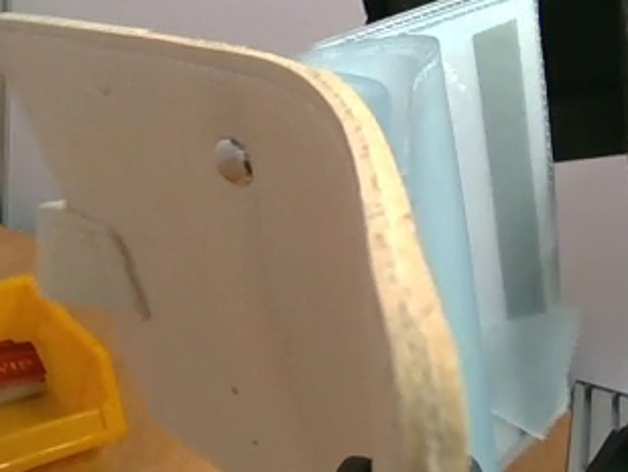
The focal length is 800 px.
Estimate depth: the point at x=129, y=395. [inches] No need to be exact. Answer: 29
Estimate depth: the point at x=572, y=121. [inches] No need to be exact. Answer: 8
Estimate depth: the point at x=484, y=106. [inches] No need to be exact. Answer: 5
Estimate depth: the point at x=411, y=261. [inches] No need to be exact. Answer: 3
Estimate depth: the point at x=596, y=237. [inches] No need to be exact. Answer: 31
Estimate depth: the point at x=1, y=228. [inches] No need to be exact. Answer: 39
